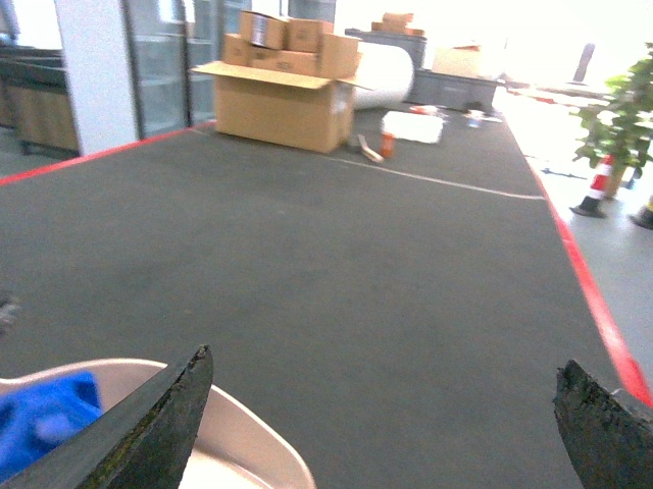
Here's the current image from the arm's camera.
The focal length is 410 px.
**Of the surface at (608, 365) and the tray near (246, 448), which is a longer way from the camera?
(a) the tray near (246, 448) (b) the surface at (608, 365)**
b

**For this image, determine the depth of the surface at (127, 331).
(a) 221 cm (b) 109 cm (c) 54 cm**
c

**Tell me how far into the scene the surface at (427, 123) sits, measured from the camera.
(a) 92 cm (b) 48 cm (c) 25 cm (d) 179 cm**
d

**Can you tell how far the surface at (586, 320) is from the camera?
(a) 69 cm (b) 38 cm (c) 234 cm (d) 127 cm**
a

